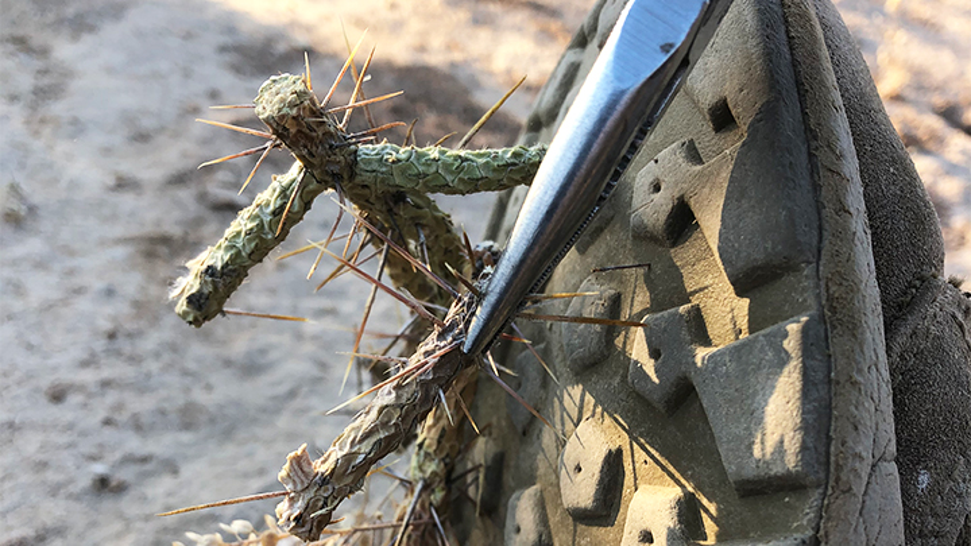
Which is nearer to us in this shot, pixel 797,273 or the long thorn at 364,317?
pixel 797,273
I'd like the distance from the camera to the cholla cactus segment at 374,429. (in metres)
0.108 m
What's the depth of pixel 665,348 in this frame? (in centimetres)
10.1 cm
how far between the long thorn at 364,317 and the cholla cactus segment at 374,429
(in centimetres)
2.0 cm
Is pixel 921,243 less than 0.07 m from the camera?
no
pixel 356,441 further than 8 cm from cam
yes
